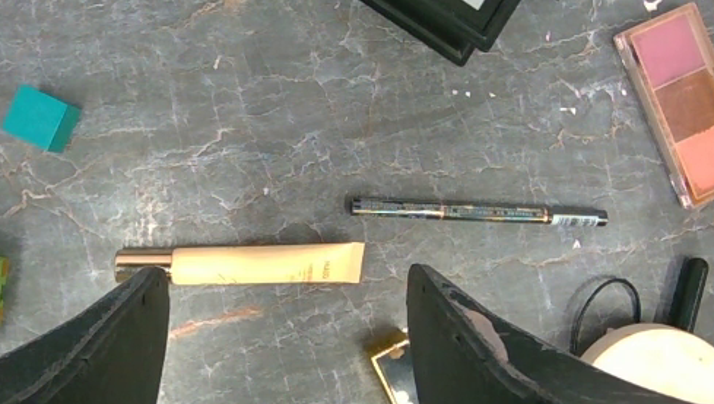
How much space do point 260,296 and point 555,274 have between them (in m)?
0.16

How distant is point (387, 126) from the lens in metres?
0.34

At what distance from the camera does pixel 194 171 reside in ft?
1.07

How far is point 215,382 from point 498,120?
0.685 feet

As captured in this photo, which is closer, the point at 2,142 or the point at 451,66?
the point at 2,142

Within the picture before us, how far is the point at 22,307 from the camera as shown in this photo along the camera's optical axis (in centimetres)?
31.1

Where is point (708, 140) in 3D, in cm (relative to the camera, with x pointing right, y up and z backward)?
(19.4, 3.4, -36.9)

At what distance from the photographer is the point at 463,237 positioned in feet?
1.16

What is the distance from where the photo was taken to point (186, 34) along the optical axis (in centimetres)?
32.4

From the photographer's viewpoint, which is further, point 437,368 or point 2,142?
point 2,142

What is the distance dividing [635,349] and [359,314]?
0.14 metres

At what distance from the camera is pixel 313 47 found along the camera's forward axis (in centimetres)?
33.6

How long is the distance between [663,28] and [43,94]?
0.33 m

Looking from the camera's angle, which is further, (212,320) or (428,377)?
(212,320)

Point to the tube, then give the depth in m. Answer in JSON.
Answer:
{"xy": [248, 266], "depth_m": 0.315}

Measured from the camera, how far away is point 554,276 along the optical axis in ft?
1.19

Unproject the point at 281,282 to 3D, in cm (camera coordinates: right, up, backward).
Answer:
(-4.1, -4.3, -33.5)

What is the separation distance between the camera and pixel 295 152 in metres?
0.34
